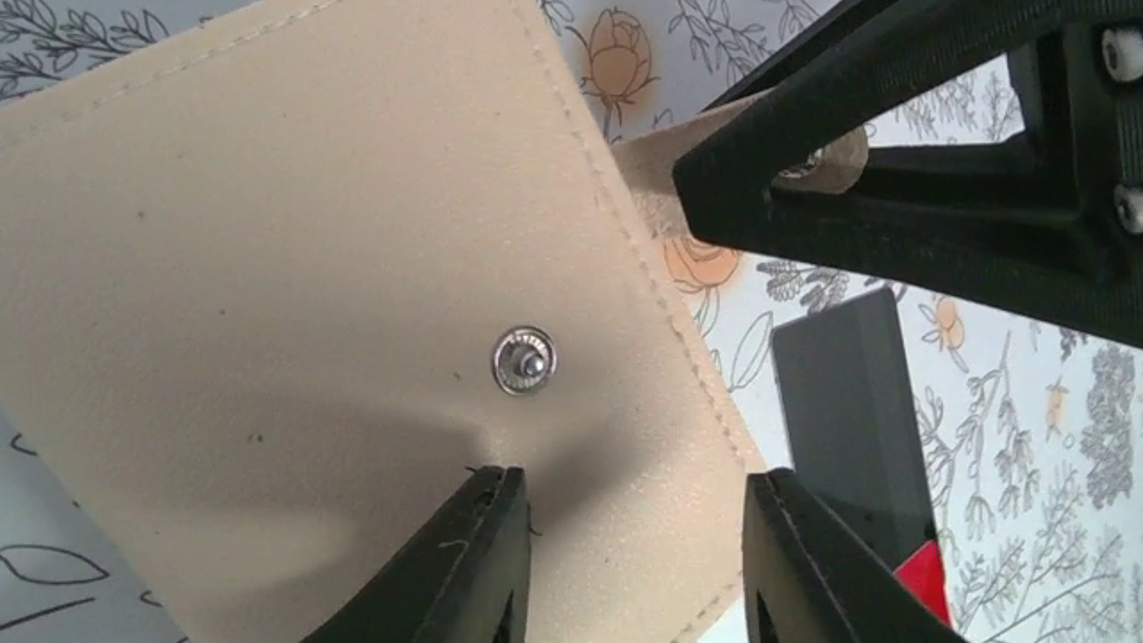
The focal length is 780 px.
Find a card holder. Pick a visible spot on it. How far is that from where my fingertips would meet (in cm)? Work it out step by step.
Where the fingertips would meet: pixel (639, 511), depth ~ 9.5 cm
Card holder: pixel (229, 247), depth ~ 8.5 cm
Ahead = object depth - fingertip depth = 8.5 - 9.5 = -1.0 cm
Right of the fingertips ~ -4.5 cm
Down from the fingertips ~ -3.3 cm
Total distance = sqrt(ahead**2 + right**2 + down**2) = sqrt((-1.0)**2 + (-4.5)**2 + (-3.3)**2) = 5.7 cm
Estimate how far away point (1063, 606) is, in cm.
25.9
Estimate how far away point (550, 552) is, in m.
0.10
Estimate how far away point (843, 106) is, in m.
0.11
